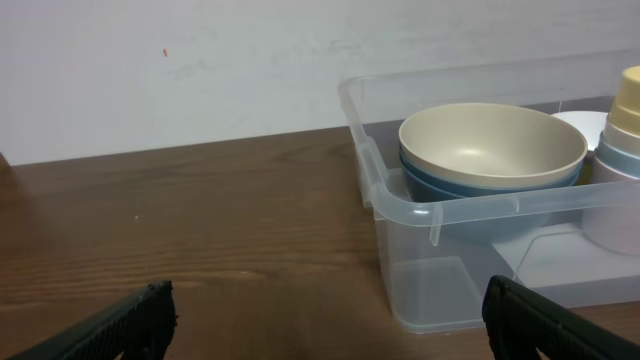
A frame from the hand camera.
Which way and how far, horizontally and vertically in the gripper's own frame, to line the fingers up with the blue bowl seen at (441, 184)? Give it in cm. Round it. right: 11; down: 6
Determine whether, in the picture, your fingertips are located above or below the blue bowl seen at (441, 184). below
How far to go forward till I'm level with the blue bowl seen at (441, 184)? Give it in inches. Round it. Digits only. 7
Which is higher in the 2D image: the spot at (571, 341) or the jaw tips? the jaw tips
